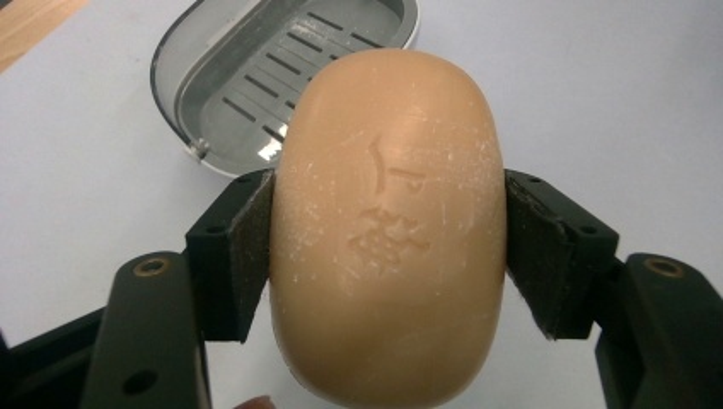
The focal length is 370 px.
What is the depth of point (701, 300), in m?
0.060
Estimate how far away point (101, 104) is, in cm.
21.6
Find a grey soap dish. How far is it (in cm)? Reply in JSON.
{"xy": [244, 50], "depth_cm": 19.0}
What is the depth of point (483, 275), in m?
0.080
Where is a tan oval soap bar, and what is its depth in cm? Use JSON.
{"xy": [387, 217], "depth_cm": 7.4}
